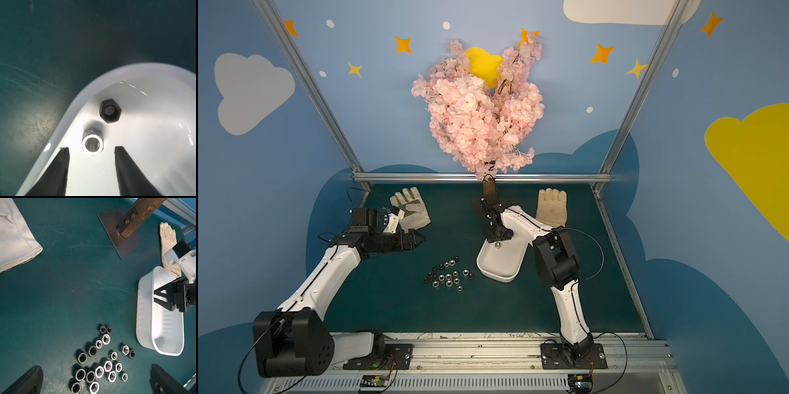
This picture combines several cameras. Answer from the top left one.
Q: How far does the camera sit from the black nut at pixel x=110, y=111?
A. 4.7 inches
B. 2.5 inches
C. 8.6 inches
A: A. 4.7 inches
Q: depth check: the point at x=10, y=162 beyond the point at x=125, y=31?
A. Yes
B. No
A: A. Yes
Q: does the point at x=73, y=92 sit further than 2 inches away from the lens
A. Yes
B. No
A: A. Yes
